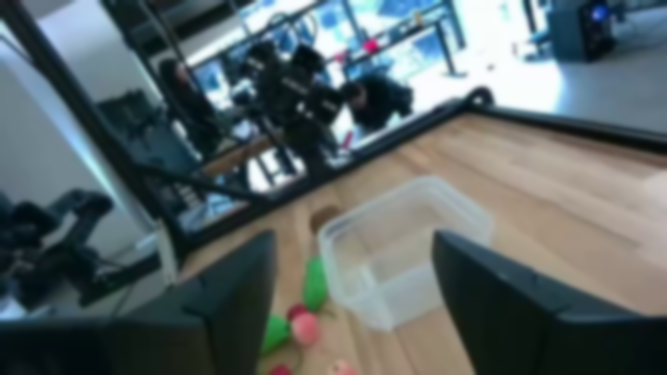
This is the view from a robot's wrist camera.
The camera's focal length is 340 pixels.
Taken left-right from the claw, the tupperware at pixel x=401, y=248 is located 0.08 m right.
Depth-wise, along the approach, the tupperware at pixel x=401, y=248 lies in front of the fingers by 0.29 m.
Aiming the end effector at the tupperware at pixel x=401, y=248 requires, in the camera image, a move down.
